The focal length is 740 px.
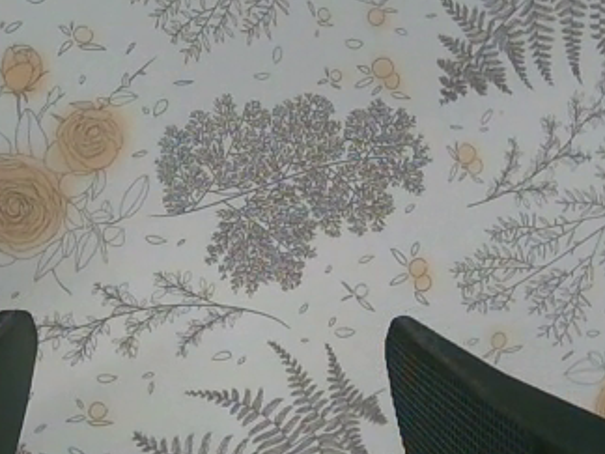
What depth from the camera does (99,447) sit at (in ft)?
0.99

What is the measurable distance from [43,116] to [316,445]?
0.19 m

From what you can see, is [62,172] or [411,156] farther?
[411,156]

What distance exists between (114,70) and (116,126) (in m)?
0.02

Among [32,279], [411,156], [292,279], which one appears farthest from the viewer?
[411,156]

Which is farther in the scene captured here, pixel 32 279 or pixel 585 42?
pixel 585 42

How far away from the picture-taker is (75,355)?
297mm

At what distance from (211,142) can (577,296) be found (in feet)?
0.68

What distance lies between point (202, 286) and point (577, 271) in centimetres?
19.9

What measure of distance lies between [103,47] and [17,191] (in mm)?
71

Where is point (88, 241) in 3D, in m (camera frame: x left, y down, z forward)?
(0.090, 0.006, 0.300)

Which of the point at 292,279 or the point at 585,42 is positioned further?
the point at 585,42

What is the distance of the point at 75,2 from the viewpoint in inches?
11.76

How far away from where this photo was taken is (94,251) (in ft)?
0.99

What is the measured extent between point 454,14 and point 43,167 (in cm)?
20.9

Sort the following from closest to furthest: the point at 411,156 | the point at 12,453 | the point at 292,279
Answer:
the point at 12,453 < the point at 292,279 < the point at 411,156

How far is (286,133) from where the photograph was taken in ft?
1.10

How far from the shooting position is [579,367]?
394 millimetres

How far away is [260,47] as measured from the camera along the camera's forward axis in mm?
330

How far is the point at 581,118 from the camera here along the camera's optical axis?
39.6 centimetres

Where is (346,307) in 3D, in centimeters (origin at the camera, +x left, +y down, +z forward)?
(-1.9, 3.7, 34.5)

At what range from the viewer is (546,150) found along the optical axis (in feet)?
1.27

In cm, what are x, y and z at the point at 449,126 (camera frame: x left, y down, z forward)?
(-7.0, -4.8, 36.6)
